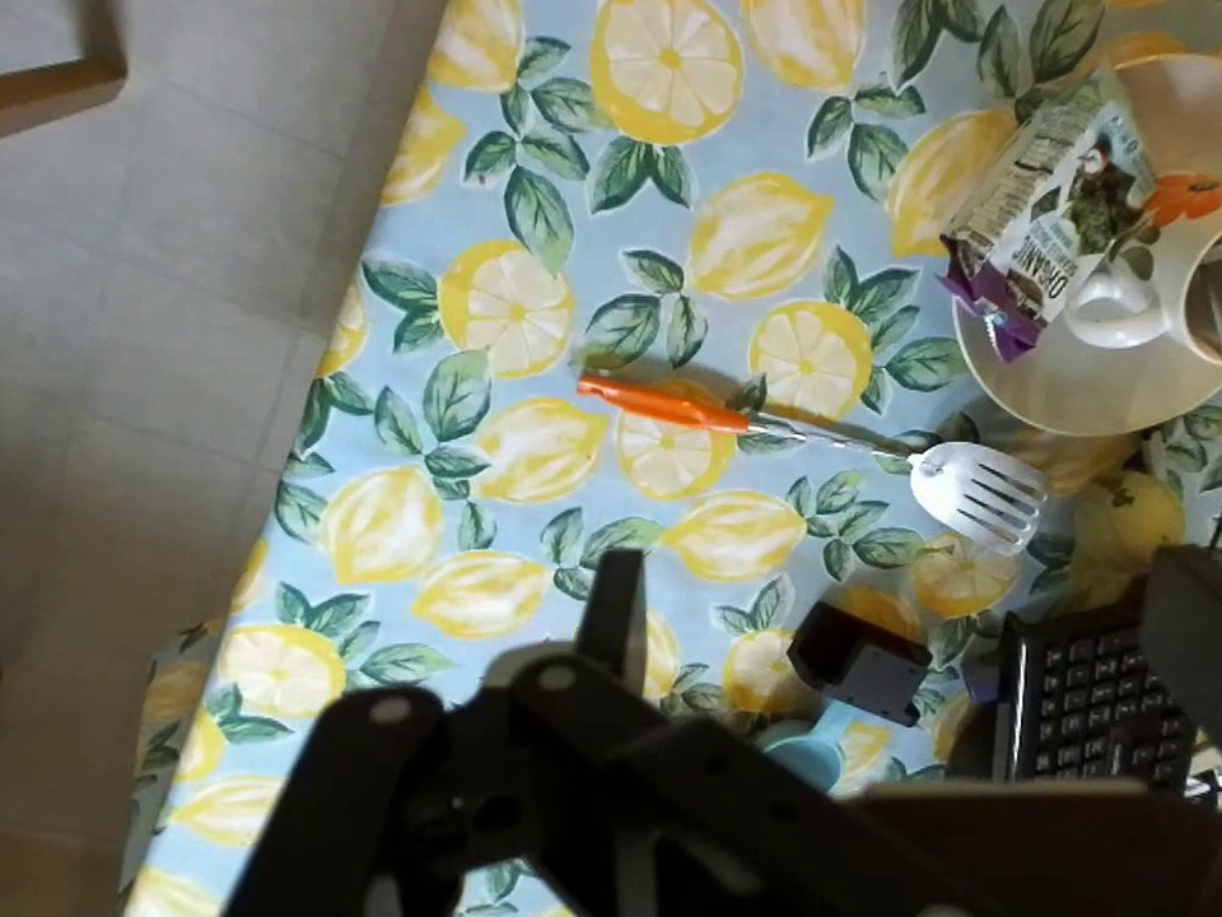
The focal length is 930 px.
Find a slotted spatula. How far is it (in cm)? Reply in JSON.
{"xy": [976, 488], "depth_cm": 60.5}
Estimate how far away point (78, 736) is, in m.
1.544
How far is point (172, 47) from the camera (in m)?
1.114
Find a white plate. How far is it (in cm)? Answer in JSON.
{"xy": [1083, 390], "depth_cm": 58.2}
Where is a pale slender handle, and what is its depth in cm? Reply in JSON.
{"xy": [1111, 333], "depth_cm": 49.1}
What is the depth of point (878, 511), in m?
0.616
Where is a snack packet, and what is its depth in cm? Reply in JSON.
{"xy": [1055, 201], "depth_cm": 46.9}
